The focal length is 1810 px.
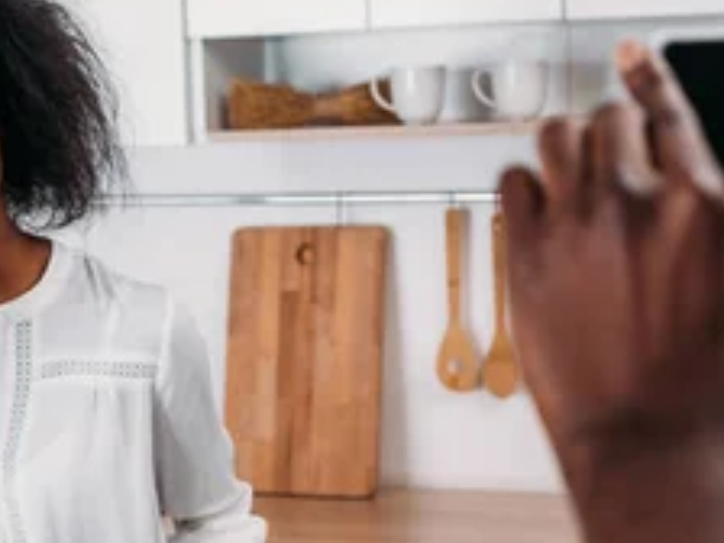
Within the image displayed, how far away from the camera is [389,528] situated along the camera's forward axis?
9.53ft

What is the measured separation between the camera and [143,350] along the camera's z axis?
1.99 meters

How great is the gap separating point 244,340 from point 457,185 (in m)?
0.46

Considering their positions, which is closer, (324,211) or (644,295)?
(644,295)

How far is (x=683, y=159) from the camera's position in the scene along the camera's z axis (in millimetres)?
569

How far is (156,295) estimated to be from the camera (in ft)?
6.68

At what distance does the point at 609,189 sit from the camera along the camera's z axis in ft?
1.86

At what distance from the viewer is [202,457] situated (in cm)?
202

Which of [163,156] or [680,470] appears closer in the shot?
[680,470]

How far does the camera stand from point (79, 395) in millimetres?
1950

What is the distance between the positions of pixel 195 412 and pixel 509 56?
3.98 feet

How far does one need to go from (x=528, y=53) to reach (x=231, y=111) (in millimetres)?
505

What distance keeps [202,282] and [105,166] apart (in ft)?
3.60

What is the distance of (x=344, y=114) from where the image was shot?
3.01 metres

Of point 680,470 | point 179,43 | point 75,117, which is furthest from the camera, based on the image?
point 179,43

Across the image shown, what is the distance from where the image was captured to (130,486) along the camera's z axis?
1.95 metres

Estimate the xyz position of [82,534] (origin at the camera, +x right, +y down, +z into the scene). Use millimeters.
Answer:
(-299, 282, 1917)

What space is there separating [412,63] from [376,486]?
0.75 meters

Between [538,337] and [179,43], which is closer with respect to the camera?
[538,337]

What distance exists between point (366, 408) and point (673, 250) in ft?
8.56

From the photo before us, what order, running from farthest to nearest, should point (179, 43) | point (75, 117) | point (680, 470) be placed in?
point (179, 43)
point (75, 117)
point (680, 470)

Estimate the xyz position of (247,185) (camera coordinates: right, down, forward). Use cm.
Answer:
(-21, -16, 330)

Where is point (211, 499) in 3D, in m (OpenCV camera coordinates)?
(-0.17, 0.26, 2.04)
